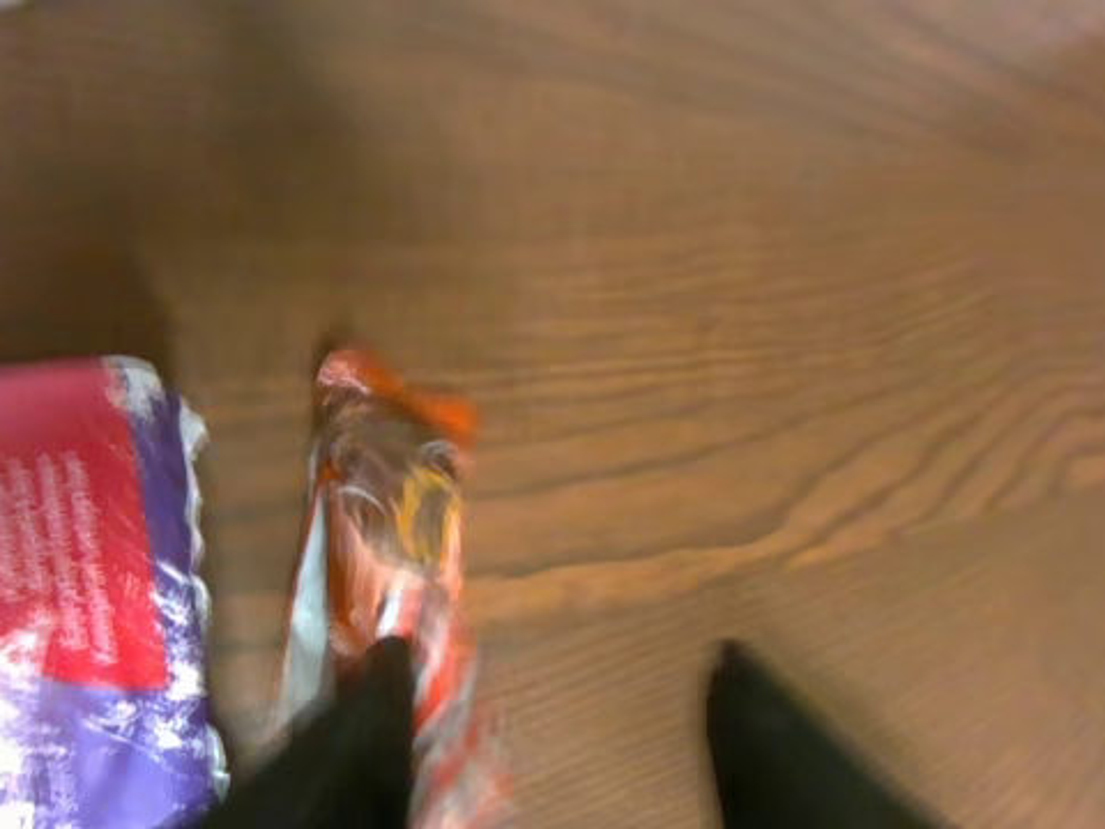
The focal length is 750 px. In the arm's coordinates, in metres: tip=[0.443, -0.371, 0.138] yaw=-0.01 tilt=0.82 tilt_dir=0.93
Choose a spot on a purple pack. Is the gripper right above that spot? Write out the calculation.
Purple pack: pixel (10, 597)
Going straight down, the gripper lands at: (292, 604)
Offset right in the picture ~ -0.061 m
Offset up in the picture ~ 0.007 m
Picture right, in the arm's axes = (cos(yaw), sin(yaw)) = (cos(-0.01), sin(-0.01)) = (1.000, -0.010)
Picture up, in the arm's axes = (-sin(yaw), cos(yaw)) = (0.010, 1.000)
Move = offset right * picture right + offset up * picture up = -0.061 * (1.000, -0.010) + 0.007 * (0.010, 1.000) = (-0.061, 0.008) m
New position = tip + move = (0.443, -0.371) + (-0.061, 0.008) = (0.382, -0.363) m
Length of the move = sqrt((-0.061)**2 + 0.008**2) = 0.062 m
Lined up (within 0.02 m)? 0.062 >= 0.02, so no
